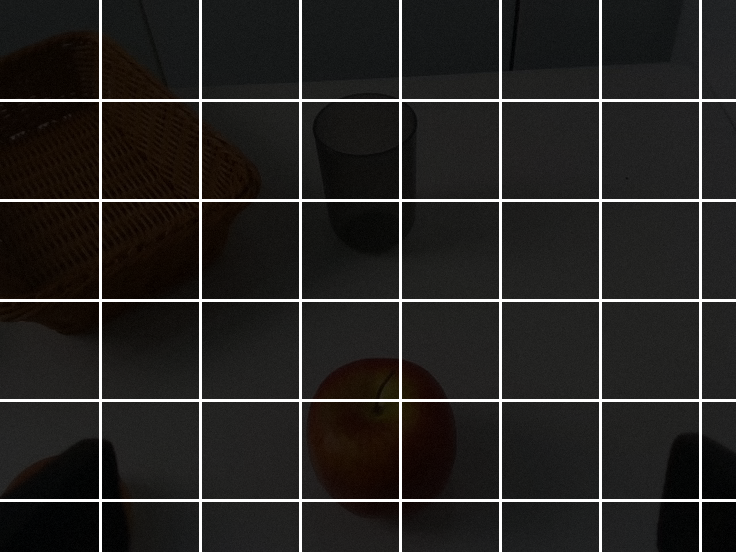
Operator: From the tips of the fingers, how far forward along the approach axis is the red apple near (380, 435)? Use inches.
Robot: 7.2
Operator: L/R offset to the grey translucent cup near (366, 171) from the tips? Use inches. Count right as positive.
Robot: -0.1
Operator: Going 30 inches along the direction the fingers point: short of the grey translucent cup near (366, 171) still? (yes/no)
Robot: No
